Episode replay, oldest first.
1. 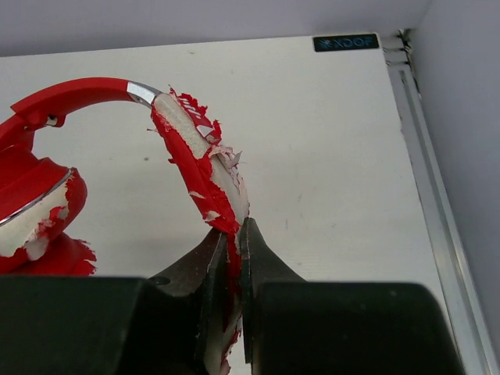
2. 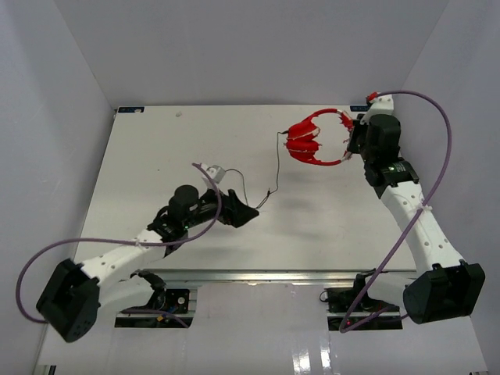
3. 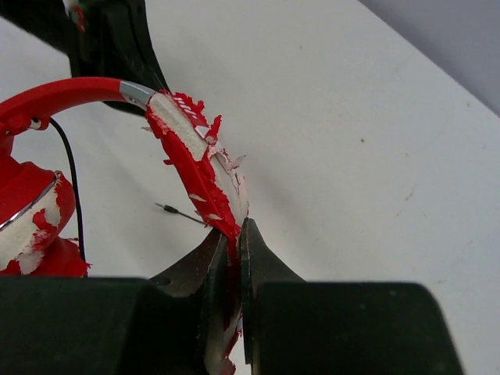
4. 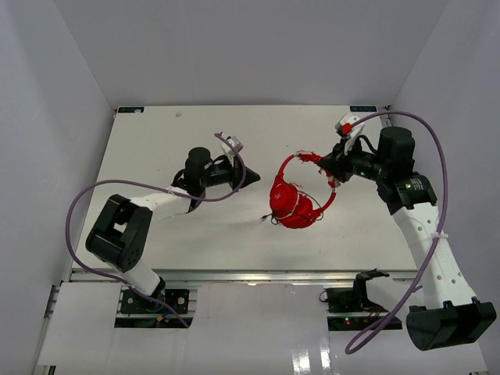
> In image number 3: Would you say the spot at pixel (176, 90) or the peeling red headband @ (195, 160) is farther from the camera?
spot at pixel (176, 90)
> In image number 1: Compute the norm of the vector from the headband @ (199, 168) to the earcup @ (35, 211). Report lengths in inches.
3.7
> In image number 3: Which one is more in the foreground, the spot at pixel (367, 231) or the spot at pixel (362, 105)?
spot at pixel (367, 231)
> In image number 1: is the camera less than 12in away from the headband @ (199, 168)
Yep
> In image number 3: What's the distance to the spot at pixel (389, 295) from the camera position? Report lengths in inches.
1.3
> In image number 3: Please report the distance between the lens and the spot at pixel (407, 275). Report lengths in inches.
16.5
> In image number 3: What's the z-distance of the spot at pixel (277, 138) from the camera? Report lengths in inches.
19.0
